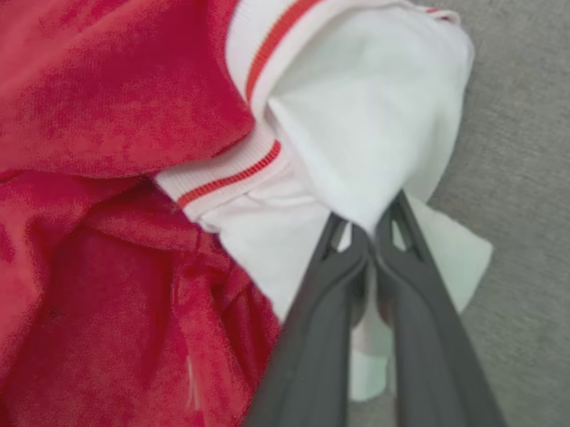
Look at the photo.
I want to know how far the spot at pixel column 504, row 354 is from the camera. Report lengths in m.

0.150 m

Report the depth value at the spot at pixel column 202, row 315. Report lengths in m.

0.143 m

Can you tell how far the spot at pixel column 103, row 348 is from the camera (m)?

0.138 m

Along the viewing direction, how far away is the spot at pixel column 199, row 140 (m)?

0.119 m

